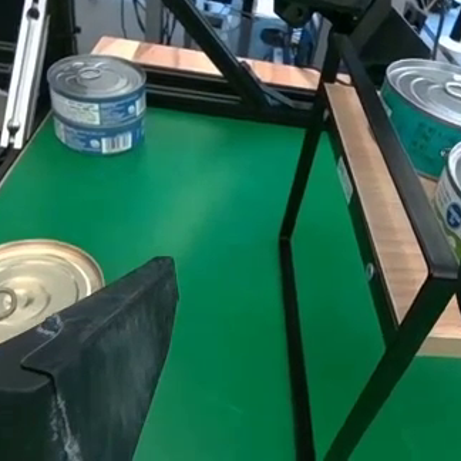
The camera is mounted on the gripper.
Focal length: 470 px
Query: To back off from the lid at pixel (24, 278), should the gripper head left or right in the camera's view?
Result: Right
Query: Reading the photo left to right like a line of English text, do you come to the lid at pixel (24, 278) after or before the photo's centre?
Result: Before
